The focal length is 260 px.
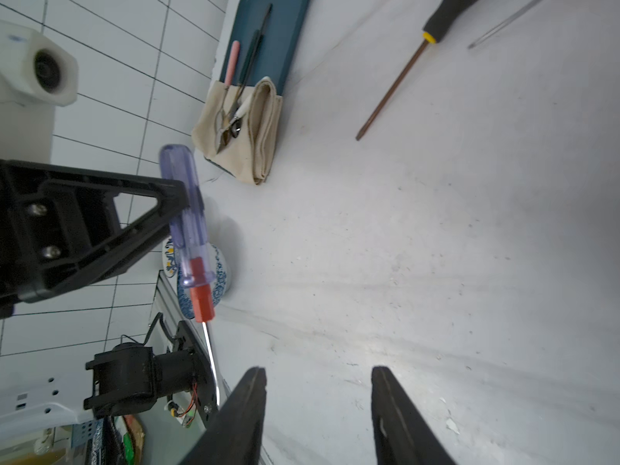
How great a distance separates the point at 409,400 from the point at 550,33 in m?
0.238

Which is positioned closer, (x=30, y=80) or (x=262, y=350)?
(x=30, y=80)

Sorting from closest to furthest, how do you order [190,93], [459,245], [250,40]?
1. [459,245]
2. [250,40]
3. [190,93]

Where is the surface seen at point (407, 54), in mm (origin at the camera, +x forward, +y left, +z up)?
(250, -95, 162)

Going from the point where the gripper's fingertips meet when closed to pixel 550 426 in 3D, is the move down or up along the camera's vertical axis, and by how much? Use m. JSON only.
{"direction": "down", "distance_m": 0.056}

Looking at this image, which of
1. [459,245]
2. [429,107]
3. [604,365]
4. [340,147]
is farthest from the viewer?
[340,147]

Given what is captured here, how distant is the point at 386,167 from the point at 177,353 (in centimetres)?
45.7

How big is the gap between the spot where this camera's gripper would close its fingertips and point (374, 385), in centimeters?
1.9

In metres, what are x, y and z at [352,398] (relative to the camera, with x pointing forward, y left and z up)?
(0.247, -0.040, -0.148)

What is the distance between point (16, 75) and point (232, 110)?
40.5cm

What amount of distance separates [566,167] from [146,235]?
26.1 centimetres

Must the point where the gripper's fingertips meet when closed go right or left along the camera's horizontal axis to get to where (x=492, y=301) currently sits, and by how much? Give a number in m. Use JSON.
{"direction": "right", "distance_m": 0.123}

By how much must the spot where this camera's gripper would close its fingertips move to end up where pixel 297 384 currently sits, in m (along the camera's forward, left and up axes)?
(0.206, 0.018, -0.113)

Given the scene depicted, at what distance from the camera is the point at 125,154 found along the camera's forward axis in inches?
23.48

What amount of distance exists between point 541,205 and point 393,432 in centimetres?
17.2

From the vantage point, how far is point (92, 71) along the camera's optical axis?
0.523 m

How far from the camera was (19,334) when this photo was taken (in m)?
0.603

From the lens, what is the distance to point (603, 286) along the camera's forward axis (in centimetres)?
14.0

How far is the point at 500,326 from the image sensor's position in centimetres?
17.1

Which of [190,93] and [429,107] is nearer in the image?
[429,107]

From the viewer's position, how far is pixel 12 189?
0.118 metres

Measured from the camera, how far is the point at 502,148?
18.3cm

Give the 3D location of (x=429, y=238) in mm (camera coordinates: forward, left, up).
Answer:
(213, -99, -5)

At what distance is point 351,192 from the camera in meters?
0.279

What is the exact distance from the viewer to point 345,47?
1.026ft

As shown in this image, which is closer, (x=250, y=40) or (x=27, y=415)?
(x=27, y=415)

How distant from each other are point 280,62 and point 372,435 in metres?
0.466
